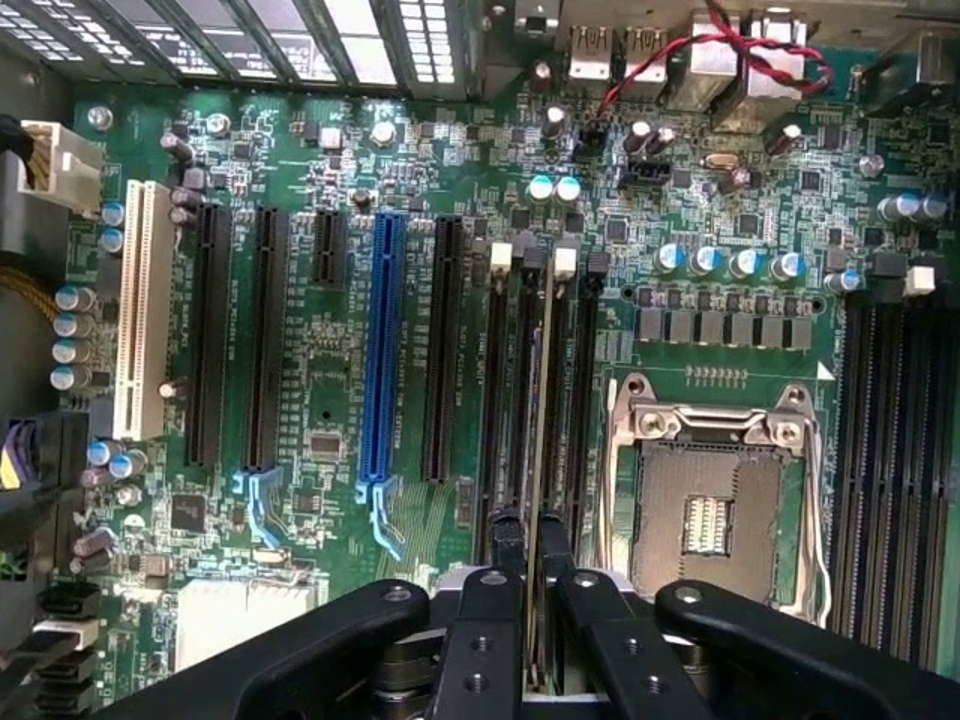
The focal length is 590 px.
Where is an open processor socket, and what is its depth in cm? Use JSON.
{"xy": [717, 518], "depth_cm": 20.5}
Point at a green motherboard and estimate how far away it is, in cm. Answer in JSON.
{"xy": [315, 390], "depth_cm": 20.7}
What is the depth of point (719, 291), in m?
0.20
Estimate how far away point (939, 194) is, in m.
0.20
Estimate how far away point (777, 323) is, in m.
0.20
